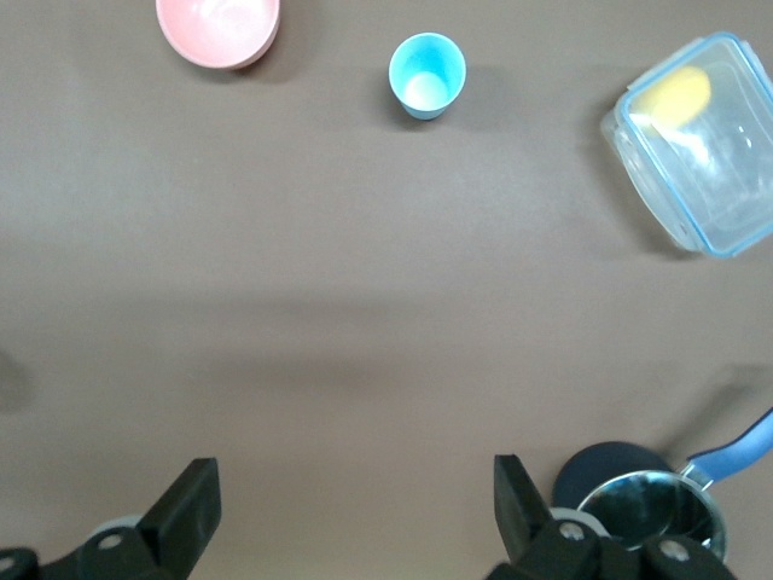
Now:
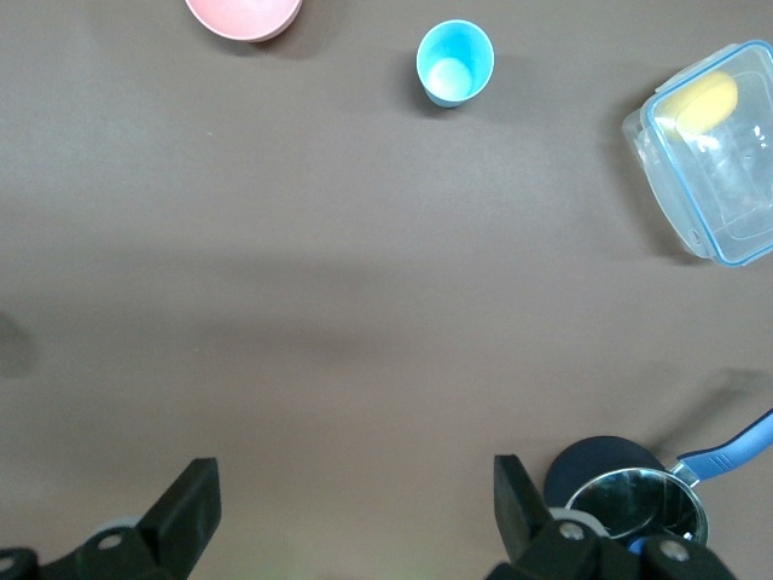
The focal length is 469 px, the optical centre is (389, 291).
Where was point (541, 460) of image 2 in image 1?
[549, 469]
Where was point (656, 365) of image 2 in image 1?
[657, 364]
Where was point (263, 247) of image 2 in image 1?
[253, 268]
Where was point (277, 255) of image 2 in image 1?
[266, 275]
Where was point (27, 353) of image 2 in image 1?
[24, 388]
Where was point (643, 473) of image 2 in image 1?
[651, 476]
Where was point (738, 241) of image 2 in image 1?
[726, 231]
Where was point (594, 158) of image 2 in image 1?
[575, 160]
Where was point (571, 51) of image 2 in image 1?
[543, 57]
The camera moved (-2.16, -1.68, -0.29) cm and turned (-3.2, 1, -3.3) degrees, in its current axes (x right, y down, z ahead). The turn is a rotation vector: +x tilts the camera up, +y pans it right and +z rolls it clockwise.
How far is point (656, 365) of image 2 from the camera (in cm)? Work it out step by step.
Same point in image 1: (657, 364)
Lens distortion: small
Without the rotation = (657, 364) rotated by (3.2, -1, 3.3) degrees = (640, 352)
Shift in x = 640 − 656 = -16 px
Pixels from centre = 640 − 389 = 251 px
Depth = (focal length × move right − pixels from centre × move ahead) ÷ shift = (469 × (-2.16) − 251 × (-0.29)) ÷ (-16) = (-1013.04 − (-72.79)) ÷ (-16) = -940.25 ÷ (-16) = 58.8 cm
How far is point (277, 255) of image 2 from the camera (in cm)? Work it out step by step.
Same point in image 1: (266, 275)
Lens distortion: small
Without the rotation = (266, 275) rotated by (3.2, -1, 3.3) degrees = (259, 241)
Shift in x = 259 − 277 = -18 px
Pixels from centre = 259 − 389 = -130 px
Depth = (focal length × move right − pixels from centre × move ahead) ÷ shift = (469 × (-2.16) − (-130) × (-0.29)) ÷ (-18) = (-1013.04 − 37.7) ÷ (-18) = -1050.74 ÷ (-18) = 58.4 cm
